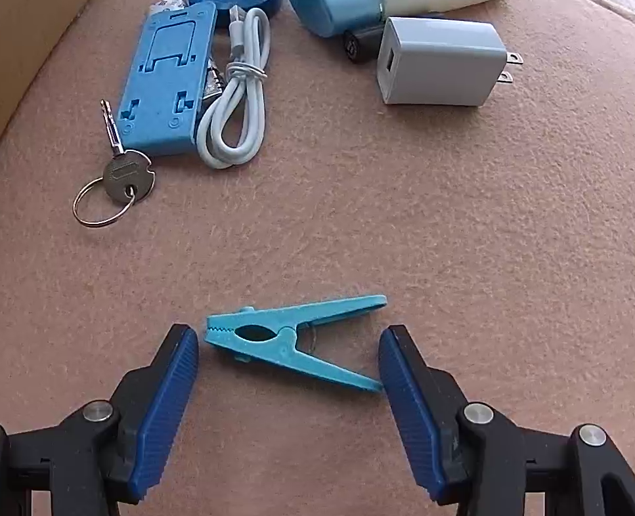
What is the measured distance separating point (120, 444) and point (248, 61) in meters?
0.139

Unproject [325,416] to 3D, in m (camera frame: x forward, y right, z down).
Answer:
(0.120, 0.003, 0.049)

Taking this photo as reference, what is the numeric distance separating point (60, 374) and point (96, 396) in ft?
0.054

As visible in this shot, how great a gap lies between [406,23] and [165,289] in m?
0.131

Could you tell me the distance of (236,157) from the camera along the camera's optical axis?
0.141m

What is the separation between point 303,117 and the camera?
15.6 centimetres

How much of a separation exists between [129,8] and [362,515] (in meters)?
0.259

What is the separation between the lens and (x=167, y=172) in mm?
144

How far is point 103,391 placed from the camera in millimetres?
117

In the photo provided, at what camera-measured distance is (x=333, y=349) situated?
127 mm

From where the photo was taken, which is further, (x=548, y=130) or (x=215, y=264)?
(x=548, y=130)

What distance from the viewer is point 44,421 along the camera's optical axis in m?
0.111

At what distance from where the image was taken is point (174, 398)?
0.089 m

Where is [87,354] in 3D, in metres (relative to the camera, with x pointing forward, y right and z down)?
(0.120, -0.078, 0.034)

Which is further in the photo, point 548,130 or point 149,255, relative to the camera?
point 548,130

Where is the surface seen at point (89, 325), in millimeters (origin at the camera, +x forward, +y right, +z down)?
(123, -78, 25)

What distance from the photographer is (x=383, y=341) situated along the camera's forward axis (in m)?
0.116

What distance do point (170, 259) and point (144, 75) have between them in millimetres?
80

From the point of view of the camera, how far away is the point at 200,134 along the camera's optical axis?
13.7cm

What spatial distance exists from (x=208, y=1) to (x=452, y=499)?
19.9cm
